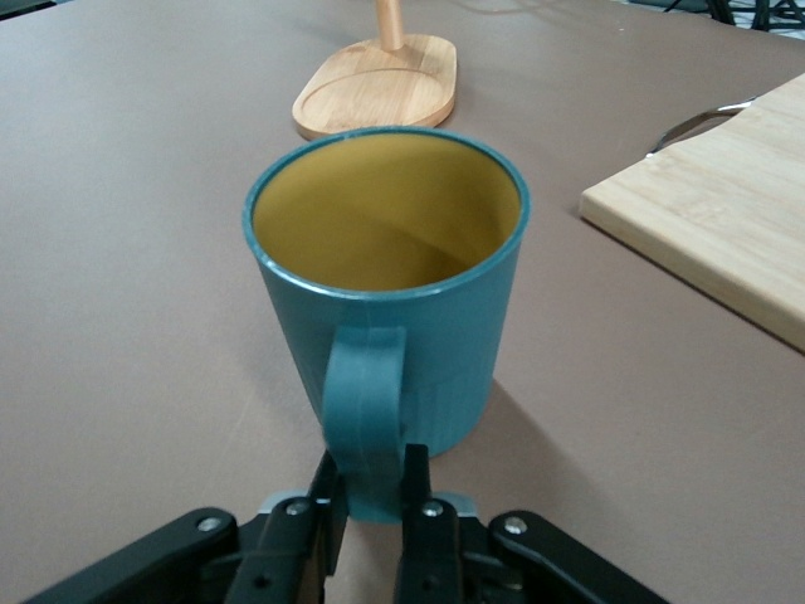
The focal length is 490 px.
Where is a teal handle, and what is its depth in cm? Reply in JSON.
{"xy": [367, 355], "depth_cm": 11.6}
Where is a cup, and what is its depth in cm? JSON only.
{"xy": [384, 232], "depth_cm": 19.1}
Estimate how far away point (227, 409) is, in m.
0.22
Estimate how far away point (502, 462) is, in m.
0.19
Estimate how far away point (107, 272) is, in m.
0.30
